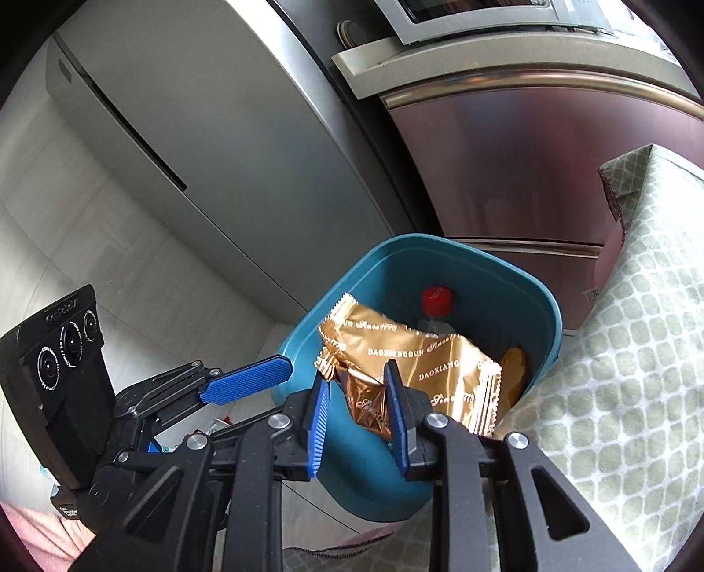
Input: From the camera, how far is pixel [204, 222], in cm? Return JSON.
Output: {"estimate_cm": 70.0}
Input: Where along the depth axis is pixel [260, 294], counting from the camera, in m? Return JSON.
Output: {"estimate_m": 1.075}
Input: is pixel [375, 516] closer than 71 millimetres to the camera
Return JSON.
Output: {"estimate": false}
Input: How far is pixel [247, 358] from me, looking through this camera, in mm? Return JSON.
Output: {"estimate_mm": 1261}
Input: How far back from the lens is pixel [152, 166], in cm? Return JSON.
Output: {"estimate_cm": 52.0}
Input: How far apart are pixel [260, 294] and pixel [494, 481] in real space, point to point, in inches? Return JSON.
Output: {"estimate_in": 43.5}
